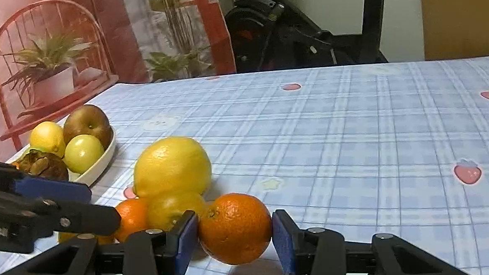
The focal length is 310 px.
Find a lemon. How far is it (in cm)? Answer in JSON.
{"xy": [173, 165], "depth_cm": 22.8}
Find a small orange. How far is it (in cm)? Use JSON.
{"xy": [234, 227], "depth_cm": 12.9}
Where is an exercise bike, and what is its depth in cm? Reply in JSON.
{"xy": [271, 31], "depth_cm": 118.1}
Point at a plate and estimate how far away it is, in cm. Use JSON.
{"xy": [90, 172], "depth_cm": 29.8}
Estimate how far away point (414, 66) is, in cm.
39.9
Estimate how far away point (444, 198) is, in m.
0.187
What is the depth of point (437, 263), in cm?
6.5
